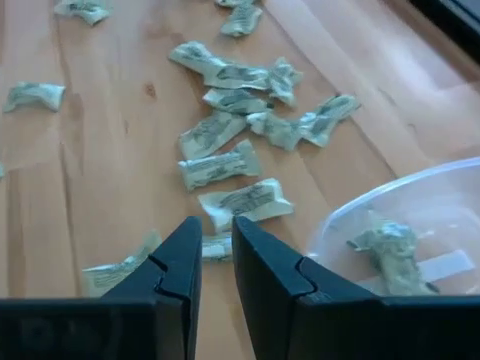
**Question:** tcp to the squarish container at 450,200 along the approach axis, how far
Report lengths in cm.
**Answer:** 10.2 cm

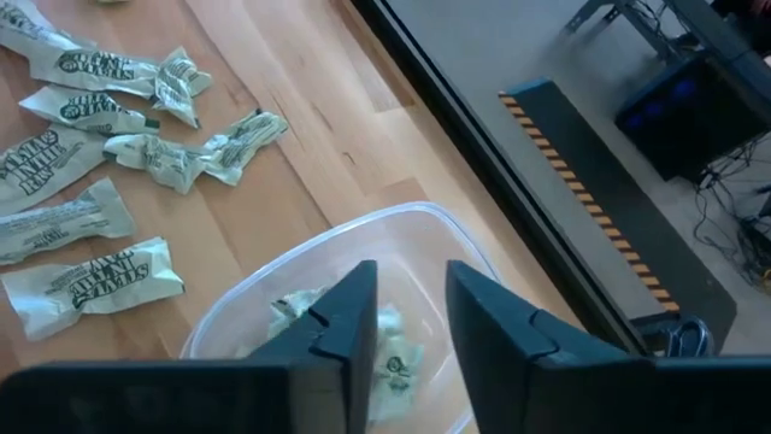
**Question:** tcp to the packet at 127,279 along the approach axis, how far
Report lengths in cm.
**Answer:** 5.1 cm

